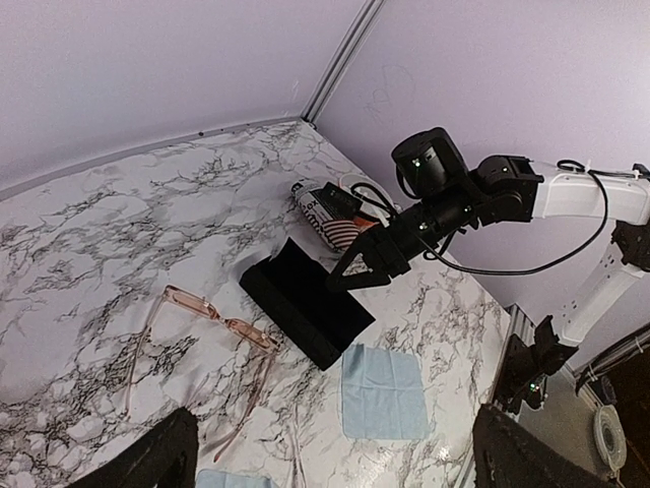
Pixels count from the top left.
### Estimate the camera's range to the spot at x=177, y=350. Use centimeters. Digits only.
34.7

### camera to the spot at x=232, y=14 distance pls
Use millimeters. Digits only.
458

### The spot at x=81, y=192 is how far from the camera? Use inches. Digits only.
15.7

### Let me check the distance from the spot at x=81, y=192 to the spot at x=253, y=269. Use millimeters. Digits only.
282

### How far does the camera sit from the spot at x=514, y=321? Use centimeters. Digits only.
71.5

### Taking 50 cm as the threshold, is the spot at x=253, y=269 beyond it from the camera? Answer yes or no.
No.

